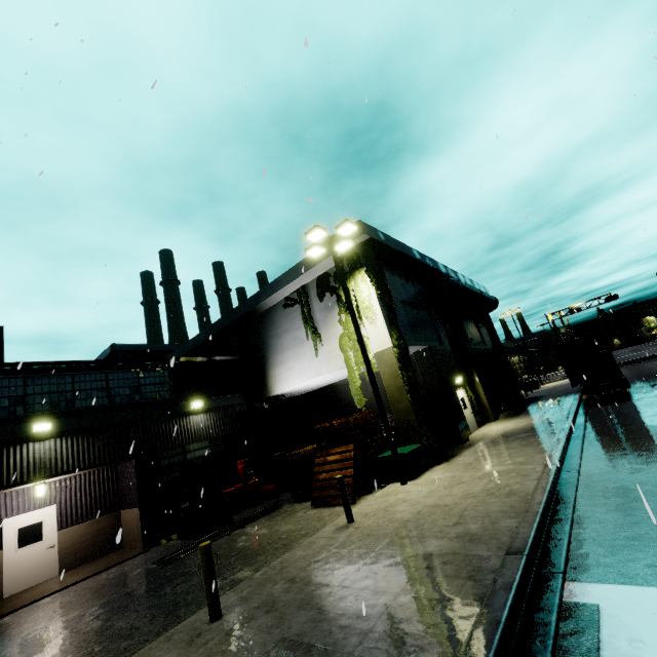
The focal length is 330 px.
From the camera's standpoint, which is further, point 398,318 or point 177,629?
point 398,318

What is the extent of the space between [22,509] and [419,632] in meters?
15.3

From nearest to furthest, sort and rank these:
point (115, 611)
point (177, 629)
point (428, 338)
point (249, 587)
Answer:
point (177, 629)
point (249, 587)
point (115, 611)
point (428, 338)

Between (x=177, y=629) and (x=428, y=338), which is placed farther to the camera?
(x=428, y=338)

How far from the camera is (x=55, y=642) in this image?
6.91 meters

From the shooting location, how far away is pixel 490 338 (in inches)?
1169

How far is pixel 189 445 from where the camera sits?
15.7 meters

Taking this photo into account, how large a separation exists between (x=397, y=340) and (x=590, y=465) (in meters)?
7.42

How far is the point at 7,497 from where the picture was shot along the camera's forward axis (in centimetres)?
1207

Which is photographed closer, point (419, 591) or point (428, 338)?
point (419, 591)

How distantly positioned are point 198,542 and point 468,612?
32.6ft

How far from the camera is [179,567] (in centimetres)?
960

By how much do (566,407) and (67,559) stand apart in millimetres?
24394

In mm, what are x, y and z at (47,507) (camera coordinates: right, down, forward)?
(-10904, 6957, 12758)

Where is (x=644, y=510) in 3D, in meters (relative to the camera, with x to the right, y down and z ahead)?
(5.66, 3.27, 5.89)

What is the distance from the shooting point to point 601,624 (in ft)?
12.3

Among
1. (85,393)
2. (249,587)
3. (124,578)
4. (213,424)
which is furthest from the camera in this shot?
(213,424)

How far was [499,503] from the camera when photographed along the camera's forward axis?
7316 millimetres

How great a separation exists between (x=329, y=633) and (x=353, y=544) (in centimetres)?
295

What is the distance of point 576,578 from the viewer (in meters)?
4.61

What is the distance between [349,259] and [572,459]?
10.9 metres

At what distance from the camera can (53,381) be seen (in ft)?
42.1

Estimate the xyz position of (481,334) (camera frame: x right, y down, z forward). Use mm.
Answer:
(13081, 481, 28000)
